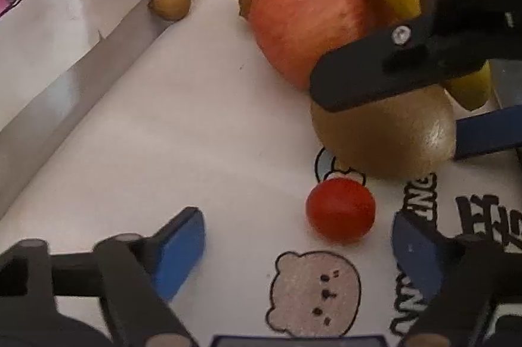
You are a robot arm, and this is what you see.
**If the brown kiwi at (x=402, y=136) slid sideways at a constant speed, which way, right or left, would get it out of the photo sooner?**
right

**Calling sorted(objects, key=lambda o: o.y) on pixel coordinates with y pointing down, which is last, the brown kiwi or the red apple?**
the brown kiwi

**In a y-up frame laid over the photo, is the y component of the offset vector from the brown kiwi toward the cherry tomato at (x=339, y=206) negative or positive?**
negative

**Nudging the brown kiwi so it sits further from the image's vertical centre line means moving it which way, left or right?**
right

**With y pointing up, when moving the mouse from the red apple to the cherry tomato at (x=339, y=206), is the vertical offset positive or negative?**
negative

